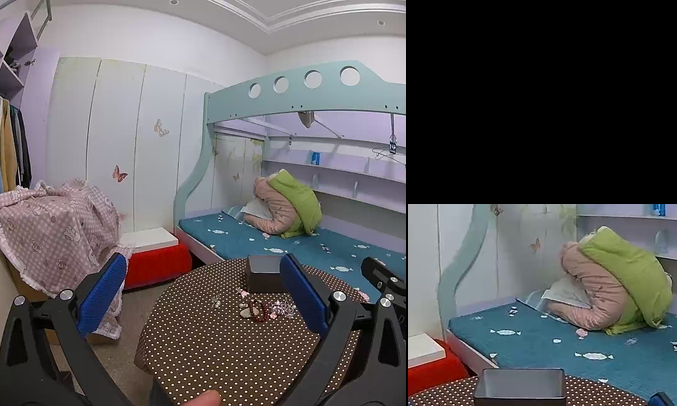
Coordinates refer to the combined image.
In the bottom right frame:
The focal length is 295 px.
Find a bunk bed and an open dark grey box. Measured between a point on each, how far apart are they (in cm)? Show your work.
Bunk bed: at (670, 364), depth ≈ 117.5 cm
Open dark grey box: at (520, 400), depth ≈ 43.0 cm
Offset in the image plane ≈ 64.6 cm
Depth offset = 117.5 − 43.0 = 74.5 cm
Distance = √(offset in the image plane² + depth offset²) = √(64.6² + 74.5²) = 98.6 cm
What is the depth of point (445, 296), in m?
1.725
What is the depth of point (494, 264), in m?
1.893
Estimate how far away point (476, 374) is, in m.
1.612
